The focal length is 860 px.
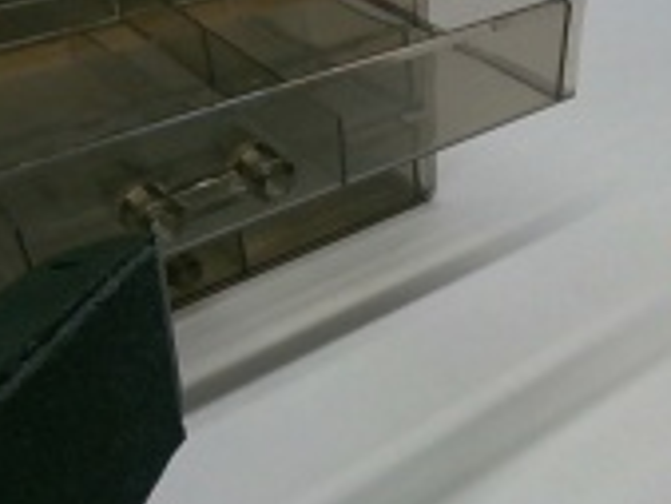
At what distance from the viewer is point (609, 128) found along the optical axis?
14.71 inches

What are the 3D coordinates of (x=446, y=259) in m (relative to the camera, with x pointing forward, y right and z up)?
(0.299, 0.039, -0.003)

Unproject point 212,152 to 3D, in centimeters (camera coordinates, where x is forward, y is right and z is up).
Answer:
(18.5, -2.4, 2.0)

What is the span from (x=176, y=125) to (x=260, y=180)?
22 mm

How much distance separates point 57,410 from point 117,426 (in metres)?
0.01

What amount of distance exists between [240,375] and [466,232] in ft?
0.34

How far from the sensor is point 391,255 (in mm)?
304

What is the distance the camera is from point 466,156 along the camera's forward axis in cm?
36.4

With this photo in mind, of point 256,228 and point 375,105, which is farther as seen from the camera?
point 256,228

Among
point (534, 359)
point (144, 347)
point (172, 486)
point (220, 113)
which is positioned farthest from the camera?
point (534, 359)

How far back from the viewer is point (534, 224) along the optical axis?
1.024 ft

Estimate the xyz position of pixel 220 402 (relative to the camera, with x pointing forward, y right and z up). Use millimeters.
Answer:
(248, -31, -43)

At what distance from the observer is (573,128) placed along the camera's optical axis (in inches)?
14.84

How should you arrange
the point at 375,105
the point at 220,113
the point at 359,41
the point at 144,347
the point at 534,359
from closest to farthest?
the point at 144,347
the point at 220,113
the point at 375,105
the point at 534,359
the point at 359,41

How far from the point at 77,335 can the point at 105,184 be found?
0.345ft

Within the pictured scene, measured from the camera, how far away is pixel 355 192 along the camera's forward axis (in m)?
0.31

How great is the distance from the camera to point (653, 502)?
0.20 m

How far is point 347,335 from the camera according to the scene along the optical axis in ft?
0.88

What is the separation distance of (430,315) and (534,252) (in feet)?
0.17

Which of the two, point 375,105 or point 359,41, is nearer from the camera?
point 375,105

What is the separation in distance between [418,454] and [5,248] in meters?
0.11

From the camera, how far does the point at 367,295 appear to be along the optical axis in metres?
0.29
